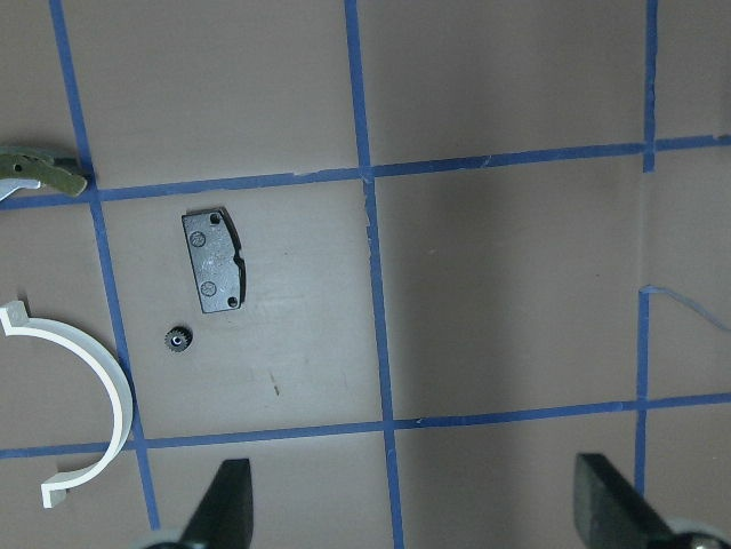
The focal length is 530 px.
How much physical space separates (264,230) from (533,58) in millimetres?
269

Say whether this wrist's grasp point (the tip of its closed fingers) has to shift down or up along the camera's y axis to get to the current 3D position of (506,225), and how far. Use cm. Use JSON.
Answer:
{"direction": "up", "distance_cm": 10.2}

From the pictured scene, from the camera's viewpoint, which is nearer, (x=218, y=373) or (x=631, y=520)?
(x=631, y=520)

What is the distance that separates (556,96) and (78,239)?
1.418ft

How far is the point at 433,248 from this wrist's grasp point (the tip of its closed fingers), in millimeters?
324

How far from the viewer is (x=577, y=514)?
5.66 inches

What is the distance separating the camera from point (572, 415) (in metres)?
0.504

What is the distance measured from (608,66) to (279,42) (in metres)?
0.272

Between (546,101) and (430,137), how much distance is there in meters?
0.101

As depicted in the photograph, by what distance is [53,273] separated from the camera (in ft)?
1.565

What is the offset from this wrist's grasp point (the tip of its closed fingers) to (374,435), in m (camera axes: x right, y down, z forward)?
(-0.007, 0.095, 0.349)

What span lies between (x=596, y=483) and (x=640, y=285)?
0.397 meters

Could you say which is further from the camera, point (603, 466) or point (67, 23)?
point (67, 23)

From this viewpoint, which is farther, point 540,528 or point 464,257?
point 540,528

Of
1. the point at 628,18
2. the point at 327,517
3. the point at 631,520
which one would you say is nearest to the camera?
the point at 631,520

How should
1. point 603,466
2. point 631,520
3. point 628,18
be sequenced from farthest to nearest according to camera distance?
point 628,18 > point 603,466 > point 631,520

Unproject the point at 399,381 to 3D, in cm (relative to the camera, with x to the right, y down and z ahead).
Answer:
(2.9, 9.8, 49.8)

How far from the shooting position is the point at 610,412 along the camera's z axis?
1.651ft

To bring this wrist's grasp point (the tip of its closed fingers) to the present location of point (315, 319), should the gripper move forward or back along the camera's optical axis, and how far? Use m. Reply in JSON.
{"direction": "forward", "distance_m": 0.325}

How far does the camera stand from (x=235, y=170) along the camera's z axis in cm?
45.6

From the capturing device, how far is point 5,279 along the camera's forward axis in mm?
479

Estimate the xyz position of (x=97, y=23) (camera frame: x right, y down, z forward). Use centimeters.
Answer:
(-22.1, -20.7, 43.1)

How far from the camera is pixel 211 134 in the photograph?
0.450m

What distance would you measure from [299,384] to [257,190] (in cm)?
18.4

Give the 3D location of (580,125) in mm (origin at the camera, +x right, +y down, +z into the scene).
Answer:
(179, -128, 447)

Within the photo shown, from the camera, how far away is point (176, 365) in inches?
19.51

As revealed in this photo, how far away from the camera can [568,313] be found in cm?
48.3
